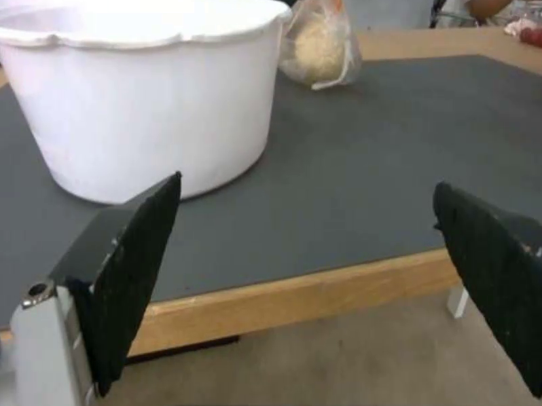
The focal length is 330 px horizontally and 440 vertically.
(1) What's the camera depth reading for point <504, 190>, in m?
Solution: roughly 0.259m
(2) What depth would a depth sensor at the camera report for point <106, 66>, in m?
Solution: roughly 0.199m
(3) So which is further, point <98, 99> or point <519, 166>?
Solution: point <519, 166>
(4) For point <62, 294> and point <454, 9>, whose distance to the camera is larger?
Solution: point <454, 9>
(5) How far are point <454, 9> and point <98, 99> from each other, in m?
Solution: roughly 2.392m
